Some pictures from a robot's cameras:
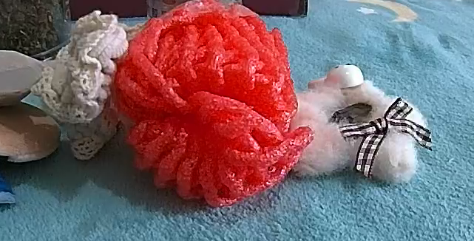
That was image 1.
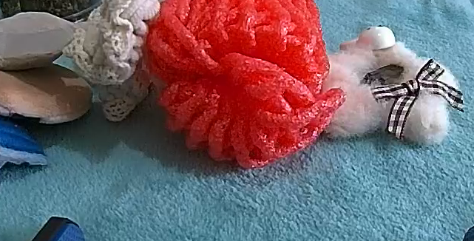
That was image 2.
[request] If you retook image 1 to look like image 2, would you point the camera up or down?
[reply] Down
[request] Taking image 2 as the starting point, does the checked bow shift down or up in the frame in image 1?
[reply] Down
